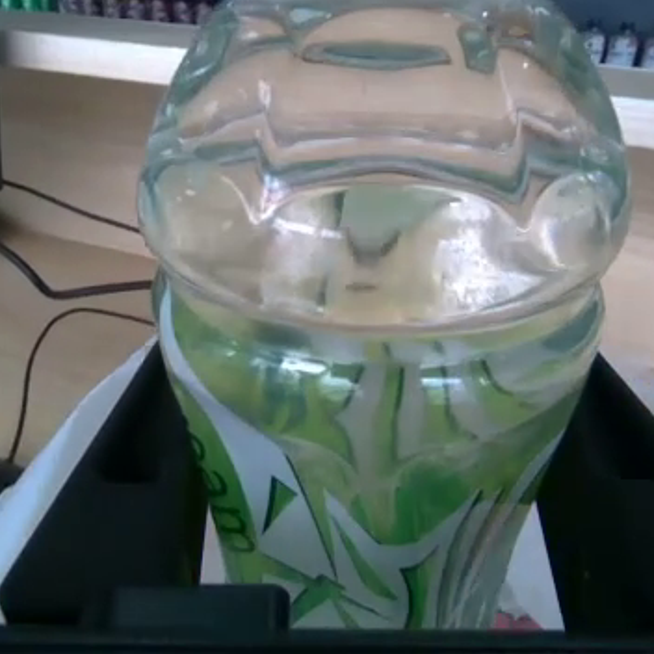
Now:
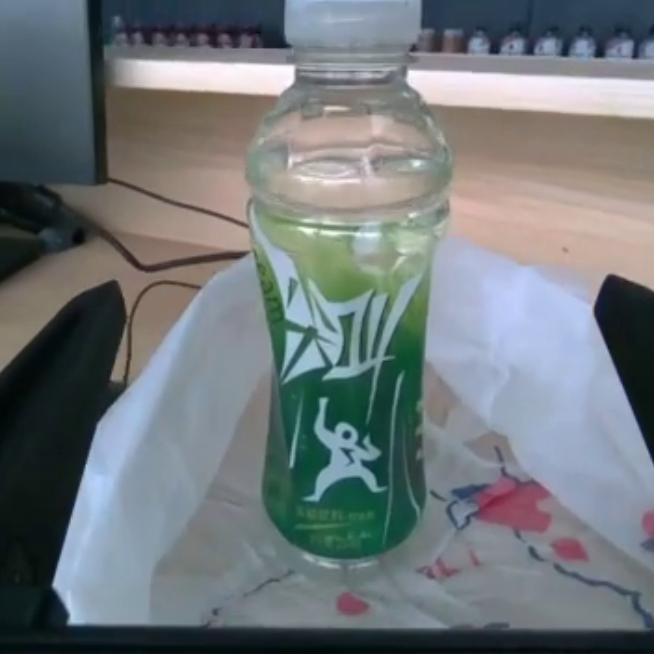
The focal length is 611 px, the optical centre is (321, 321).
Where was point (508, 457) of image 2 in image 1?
[501, 581]
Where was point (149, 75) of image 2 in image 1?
[50, 53]
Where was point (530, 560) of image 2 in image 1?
out of view
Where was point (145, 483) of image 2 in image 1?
out of view
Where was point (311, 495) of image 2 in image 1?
out of view
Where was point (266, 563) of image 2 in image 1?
out of view
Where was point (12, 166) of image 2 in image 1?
out of view
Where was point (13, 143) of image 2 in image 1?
out of view
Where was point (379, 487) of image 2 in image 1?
out of view
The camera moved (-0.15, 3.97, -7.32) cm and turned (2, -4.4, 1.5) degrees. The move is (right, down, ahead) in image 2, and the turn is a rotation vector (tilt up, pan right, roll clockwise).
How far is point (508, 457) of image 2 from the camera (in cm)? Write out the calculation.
Same point in image 1: (501, 581)
Lens distortion: small
Corrected for the turn = (501, 581) rotated by (-2, 4.4, -1.5) degrees = (564, 608)
Parallax in y = 608 - 457 = 151 px
Pixels from centre = 608 - 321 = 287 px
Depth = (focal length * move down - pixels from centre * move ahead) / parallax = (611 * 3.97 - 287 * (-7.32)) / 151 = (2425.67 - (-2100.84)) / 151 = 4526.51 / 151 = 30.0 cm
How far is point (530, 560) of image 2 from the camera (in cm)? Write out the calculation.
Same point in image 1: out of view, so can't triangulate
Depth by eye: about 25.9 cm
